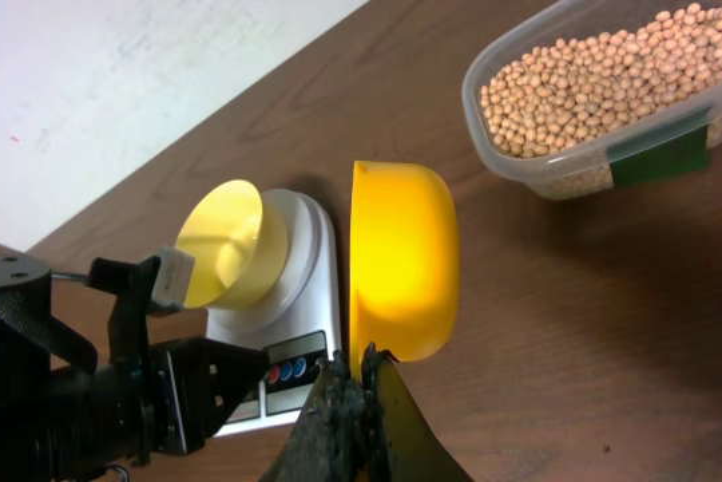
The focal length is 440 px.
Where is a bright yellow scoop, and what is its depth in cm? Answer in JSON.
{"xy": [404, 249], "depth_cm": 11.0}
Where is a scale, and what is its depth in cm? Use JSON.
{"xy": [288, 326], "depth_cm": 36.6}
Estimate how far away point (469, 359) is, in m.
0.289
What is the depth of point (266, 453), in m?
0.352
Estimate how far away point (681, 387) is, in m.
0.219
